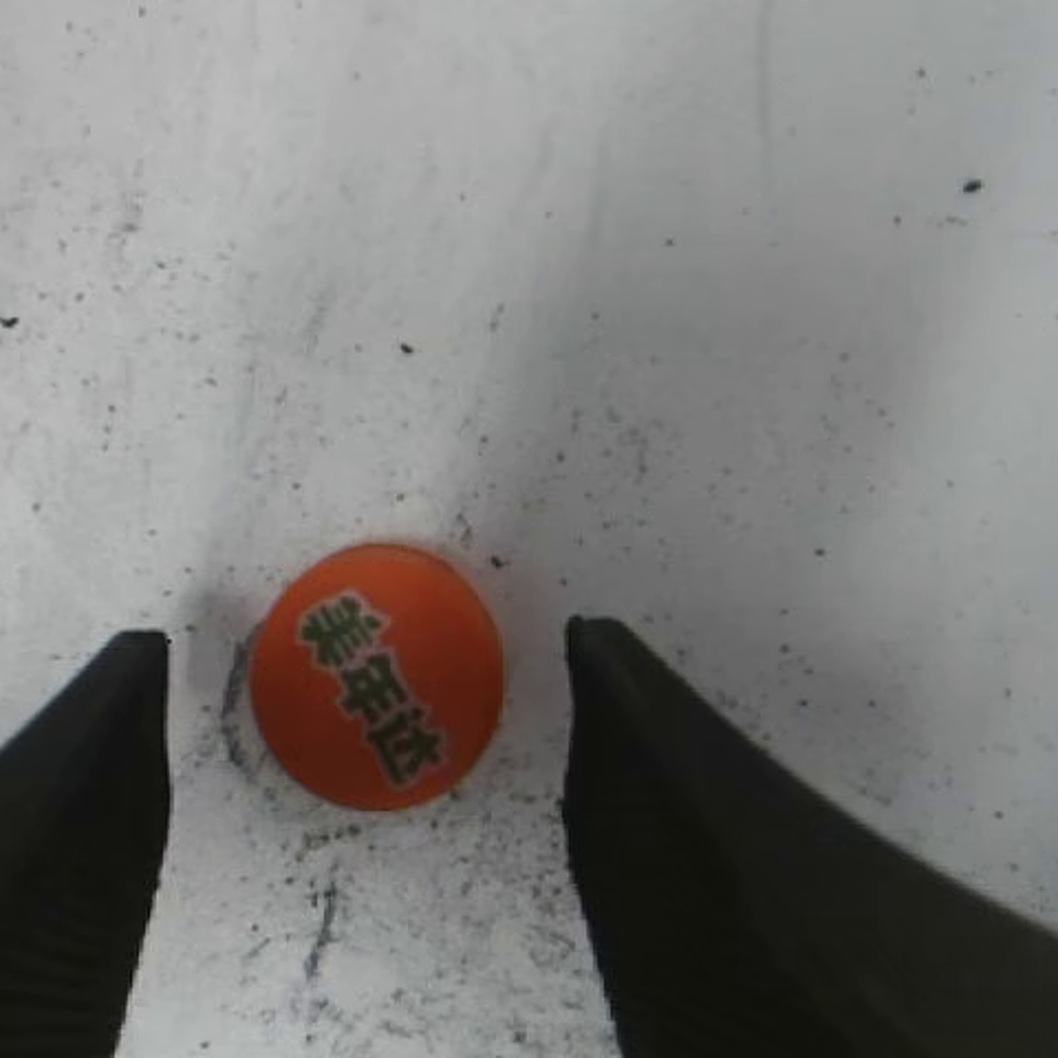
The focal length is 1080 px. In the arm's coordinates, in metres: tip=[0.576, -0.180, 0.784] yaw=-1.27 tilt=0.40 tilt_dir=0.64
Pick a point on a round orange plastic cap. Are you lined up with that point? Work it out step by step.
Round orange plastic cap: at (380, 662)
Spot straight below the gripper: (366, 715)
Offset right in the image ≈ 0.002 m
Offset up in the image ≈ 0.007 m
Image right, in the arm's axes = (cos(yaw), sin(yaw)) = (cos(-1.27), sin(-1.27)) = (0.296, -0.955)
Image up, in the arm's axes = (-sin(yaw), cos(yaw)) = (0.955, 0.296)
Move = offset right × image right + offset up × image up = 0.002 × (0.296, -0.955) + 0.007 × (0.955, 0.296) = (0.007, 0.000) m
Target = tip + move = (0.576, -0.180) + (0.007, 0.000) = (0.583, -0.180) m
Length of the move = √(0.007² + 0.000²) = 0.007 m
Lined up (within 0.02 m)? 0.007 < 0.02, so yes
